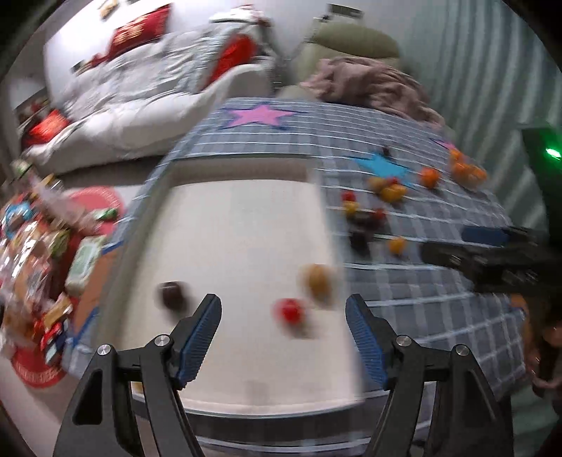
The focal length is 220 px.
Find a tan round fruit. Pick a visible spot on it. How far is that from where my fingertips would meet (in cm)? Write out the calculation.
Where the fingertips would meet: pixel (283, 296), depth ≈ 13.1 cm
Tan round fruit: pixel (318, 281), depth ≈ 18.2 cm
Forward = object depth - fingertip depth = 18.2 - 13.1 = 5.1 cm
Right of the fingertips ≈ 3.0 cm
Down from the fingertips ≈ 0.1 cm
Total distance = √(forward² + right² + down²) = √(5.1² + 3.0² + 0.1²) = 5.9 cm
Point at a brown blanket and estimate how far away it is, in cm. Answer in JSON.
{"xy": [369, 84], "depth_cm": 77.9}
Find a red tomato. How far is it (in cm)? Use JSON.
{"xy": [290, 311], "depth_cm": 16.0}
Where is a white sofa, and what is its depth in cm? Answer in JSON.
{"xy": [141, 116], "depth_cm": 87.7}
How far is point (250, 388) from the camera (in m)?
0.136
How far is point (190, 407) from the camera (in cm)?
11.8
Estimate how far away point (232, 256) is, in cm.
21.0
